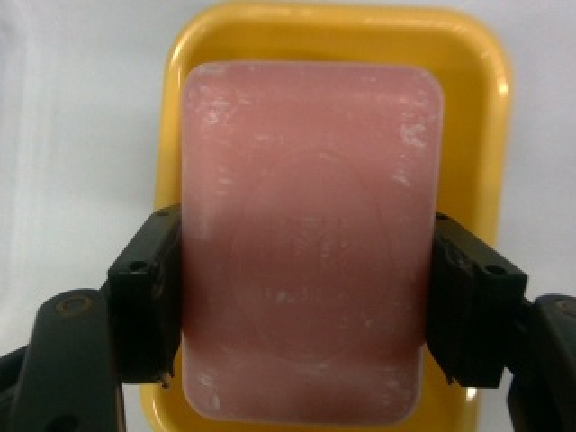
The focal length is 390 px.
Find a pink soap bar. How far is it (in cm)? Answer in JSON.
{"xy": [308, 243], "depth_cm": 6.6}
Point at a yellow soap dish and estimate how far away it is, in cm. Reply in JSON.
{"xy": [344, 36], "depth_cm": 11.0}
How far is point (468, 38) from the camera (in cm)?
10.4
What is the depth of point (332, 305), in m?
0.068
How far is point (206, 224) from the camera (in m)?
0.067
